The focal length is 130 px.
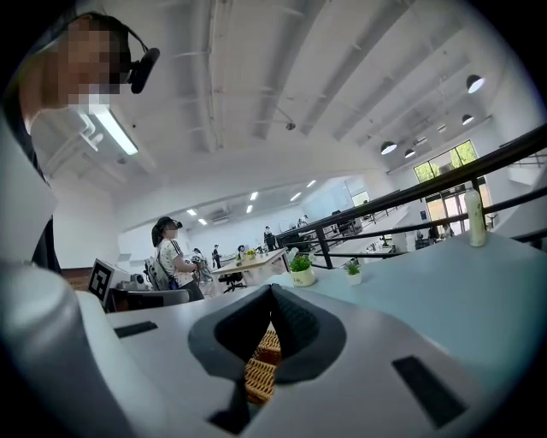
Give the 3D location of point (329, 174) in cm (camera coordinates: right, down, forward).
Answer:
(181.8, -152.8, 379.2)

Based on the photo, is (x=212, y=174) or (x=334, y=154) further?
(x=334, y=154)

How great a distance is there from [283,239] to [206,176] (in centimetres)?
225.9

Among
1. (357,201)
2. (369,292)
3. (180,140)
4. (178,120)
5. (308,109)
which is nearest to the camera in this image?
(369,292)

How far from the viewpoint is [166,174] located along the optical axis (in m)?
2.319

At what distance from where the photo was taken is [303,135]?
3716 mm

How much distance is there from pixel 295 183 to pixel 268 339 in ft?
11.284

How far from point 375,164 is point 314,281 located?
21.773 ft

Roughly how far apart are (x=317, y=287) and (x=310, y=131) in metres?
4.417

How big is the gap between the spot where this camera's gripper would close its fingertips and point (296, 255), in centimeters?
52.9

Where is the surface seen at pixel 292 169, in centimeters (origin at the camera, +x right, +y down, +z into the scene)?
(54.0, -140.5, 331.6)

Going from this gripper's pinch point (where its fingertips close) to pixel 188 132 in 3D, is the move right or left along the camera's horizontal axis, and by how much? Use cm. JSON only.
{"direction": "left", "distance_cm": 167.5}

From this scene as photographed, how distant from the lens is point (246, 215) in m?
5.355

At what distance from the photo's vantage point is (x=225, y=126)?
232.5 centimetres

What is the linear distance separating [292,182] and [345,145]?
330.1 cm

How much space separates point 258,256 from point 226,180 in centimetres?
179.3

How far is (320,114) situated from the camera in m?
2.783

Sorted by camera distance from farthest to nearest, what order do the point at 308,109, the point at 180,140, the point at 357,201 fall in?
the point at 357,201, the point at 308,109, the point at 180,140

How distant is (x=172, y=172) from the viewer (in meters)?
2.367

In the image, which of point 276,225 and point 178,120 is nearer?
point 178,120

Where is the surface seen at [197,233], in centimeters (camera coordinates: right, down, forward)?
(-311.4, 50.4, 483.7)

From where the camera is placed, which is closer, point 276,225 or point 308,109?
point 308,109

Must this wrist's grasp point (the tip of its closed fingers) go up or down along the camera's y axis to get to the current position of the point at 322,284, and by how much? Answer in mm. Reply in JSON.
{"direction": "down", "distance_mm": 227}

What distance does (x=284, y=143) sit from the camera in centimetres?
340.4

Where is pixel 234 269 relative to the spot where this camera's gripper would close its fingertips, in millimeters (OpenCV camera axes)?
(-569, 675, 1729)

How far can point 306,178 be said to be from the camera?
3.420 metres

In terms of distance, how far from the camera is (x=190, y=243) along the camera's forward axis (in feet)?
15.401
